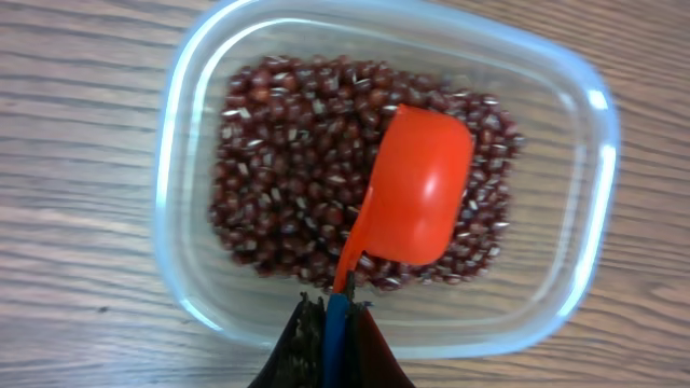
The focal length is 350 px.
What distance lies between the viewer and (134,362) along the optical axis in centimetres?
17.6

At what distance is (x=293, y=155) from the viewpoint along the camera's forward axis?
14.8 centimetres

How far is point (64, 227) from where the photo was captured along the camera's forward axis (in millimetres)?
162

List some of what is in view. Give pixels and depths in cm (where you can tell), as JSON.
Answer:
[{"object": "red scoop", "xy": [412, 202], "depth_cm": 12.0}, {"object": "dark red-brown beans", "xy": [292, 162], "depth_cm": 14.8}, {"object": "clear plastic tub", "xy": [598, 162]}]

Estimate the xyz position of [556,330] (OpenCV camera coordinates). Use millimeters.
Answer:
(141, 90, 227)

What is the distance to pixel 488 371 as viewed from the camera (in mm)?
220

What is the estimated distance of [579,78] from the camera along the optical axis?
206mm

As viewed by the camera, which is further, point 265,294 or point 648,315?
point 648,315

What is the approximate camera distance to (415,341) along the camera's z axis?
207mm

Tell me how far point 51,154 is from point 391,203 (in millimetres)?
155

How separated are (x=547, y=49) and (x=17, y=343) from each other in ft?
1.03

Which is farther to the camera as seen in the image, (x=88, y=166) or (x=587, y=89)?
(x=587, y=89)

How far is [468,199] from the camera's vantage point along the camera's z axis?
0.16 metres

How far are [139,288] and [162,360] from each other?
1.59 inches

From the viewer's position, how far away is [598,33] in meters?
0.21

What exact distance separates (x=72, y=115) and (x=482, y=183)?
0.19m

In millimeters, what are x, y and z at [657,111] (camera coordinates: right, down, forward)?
(201, -52, 222)

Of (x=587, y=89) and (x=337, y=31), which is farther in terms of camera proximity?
(x=587, y=89)
